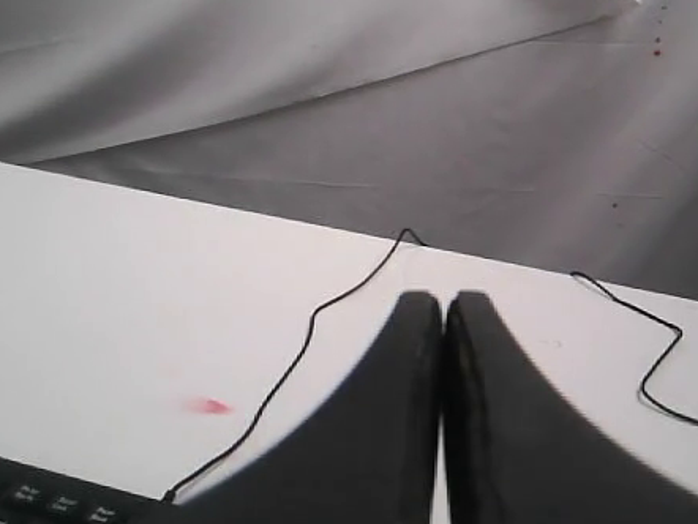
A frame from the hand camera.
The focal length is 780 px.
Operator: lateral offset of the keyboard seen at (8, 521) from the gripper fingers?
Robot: Left by 185 millimetres
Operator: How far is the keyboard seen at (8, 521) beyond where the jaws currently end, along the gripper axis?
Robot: Around 168 millimetres
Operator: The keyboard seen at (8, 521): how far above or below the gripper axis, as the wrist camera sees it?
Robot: Down by 190 millimetres
